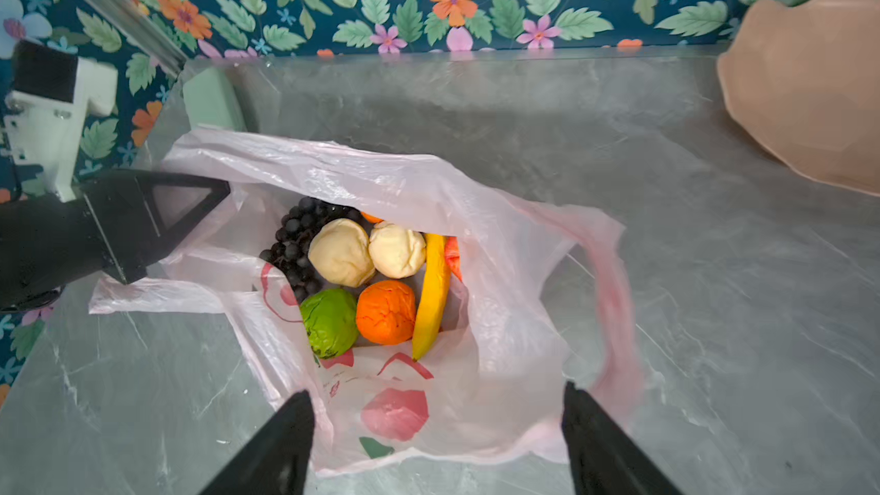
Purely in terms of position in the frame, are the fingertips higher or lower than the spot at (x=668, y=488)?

The fingertips are higher in the frame.

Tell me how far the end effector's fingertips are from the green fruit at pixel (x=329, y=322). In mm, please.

The fingertips are 299 mm from the green fruit at pixel (x=329, y=322).

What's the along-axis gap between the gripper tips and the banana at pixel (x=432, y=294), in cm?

Roughly 23.5 cm.

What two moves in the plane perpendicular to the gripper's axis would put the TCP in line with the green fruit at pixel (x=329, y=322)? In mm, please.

Aligning the claw with the green fruit at pixel (x=329, y=322) in the end effector's frame takes 108 mm to the left and 176 mm down.

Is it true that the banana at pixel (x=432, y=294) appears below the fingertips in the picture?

No.

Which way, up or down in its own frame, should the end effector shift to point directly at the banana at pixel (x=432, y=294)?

In the gripper frame, pointing straight at the banana at pixel (x=432, y=294) requires the gripper to move down.

